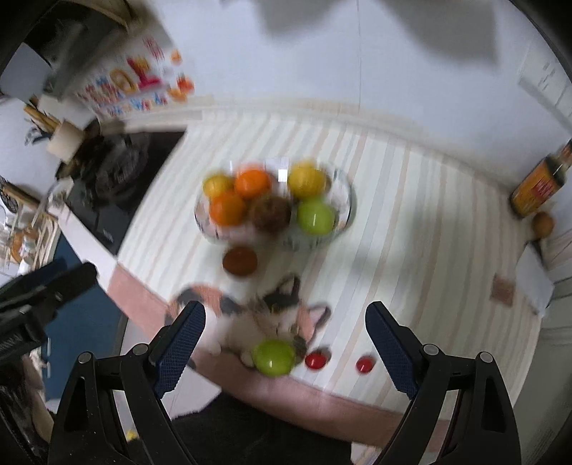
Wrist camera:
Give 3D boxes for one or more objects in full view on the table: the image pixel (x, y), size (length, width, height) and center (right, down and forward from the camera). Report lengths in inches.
small red tomato: [365, 364], [1.0, 0.9, 0.7], [4.5, 7.4, 10.4] in
brown egg: [270, 214], [2.3, 2.0, 2.5], [-0.8, -0.8, 13.6] in
brown egg: [240, 261], [1.8, 1.7, 1.9], [-2.6, 1.9, 13.3] in

